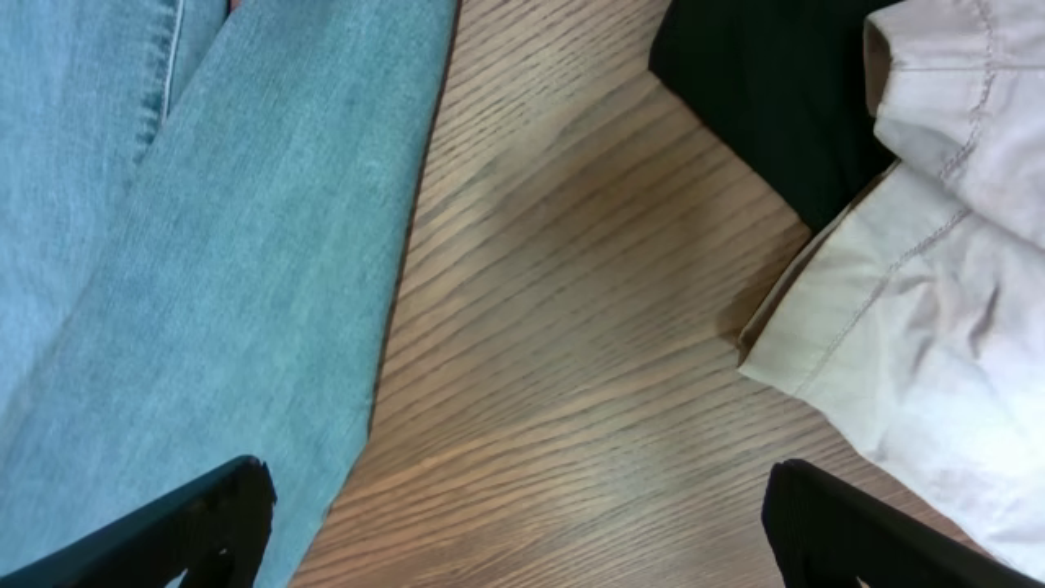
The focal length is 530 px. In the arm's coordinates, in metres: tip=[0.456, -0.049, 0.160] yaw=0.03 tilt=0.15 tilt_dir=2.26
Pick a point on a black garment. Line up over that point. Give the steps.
Black garment: pixel (756, 57)
Spot straight below the gripper: (551, 259)
Error right in the picture ≈ 0.079 m
Error up in the picture ≈ 0.087 m
Picture right, in the arm's axes = (cos(yaw), sin(yaw)) = (cos(0.03), sin(0.03)) = (1.000, 0.030)
Picture up, in the arm's axes = (-sin(yaw), cos(yaw)) = (-0.030, 1.000)
Move = error right × picture right + error up × picture up = 0.079 × (1.000, 0.030) + 0.087 × (-0.030, 1.000) = (0.076, 0.089) m
New position = tip + move = (0.456, -0.049) + (0.076, 0.089) = (0.532, 0.040) m
Distance to move = √(0.076² + 0.089²) = 0.117 m
Lined up already (within 0.02 m)? 0.117 ≥ 0.02, so no
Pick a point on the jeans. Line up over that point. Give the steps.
Jeans: pixel (216, 138)
Spot straight below the gripper: (551, 259)
Error right in the picture ≈ -0.156 m
Error up in the picture ≈ 0.056 m
Picture right, in the arm's axes = (cos(yaw), sin(yaw)) = (cos(0.03), sin(0.03)) = (1.000, 0.030)
Picture up, in the arm's axes = (-sin(yaw), cos(yaw)) = (-0.030, 1.000)
Move = error right × picture right + error up × picture up = -0.156 × (1.000, 0.030) + 0.056 × (-0.030, 1.000) = (-0.158, 0.051) m
New position = tip + move = (0.456, -0.049) + (-0.158, 0.051) = (0.298, 0.002) m
Distance to move = √((-0.158)² + 0.051²) = 0.166 m
Lined up already (within 0.02 m)? 0.166 ≥ 0.02, so no
